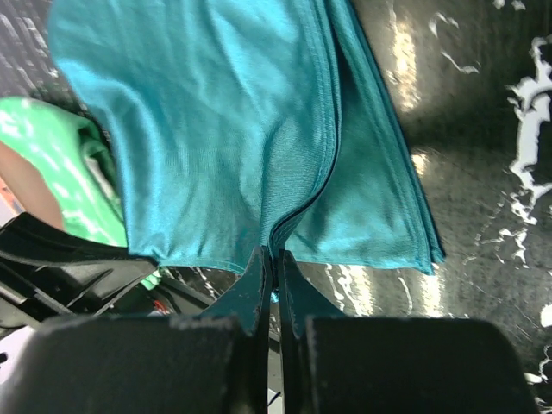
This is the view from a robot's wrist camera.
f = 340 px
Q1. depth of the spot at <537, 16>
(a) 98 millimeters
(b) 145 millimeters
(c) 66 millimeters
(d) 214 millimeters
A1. a

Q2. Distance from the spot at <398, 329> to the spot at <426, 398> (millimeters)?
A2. 6 millimeters

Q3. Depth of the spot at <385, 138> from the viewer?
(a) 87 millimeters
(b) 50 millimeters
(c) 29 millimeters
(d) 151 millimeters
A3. d

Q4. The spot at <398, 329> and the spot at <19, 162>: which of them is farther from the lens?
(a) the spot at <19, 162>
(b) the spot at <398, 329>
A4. a

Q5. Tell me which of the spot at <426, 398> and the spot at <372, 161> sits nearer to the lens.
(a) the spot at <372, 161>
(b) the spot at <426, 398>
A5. b

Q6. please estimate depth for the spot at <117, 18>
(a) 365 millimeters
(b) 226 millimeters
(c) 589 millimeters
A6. b

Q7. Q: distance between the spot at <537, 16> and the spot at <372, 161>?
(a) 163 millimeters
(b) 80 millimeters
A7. b

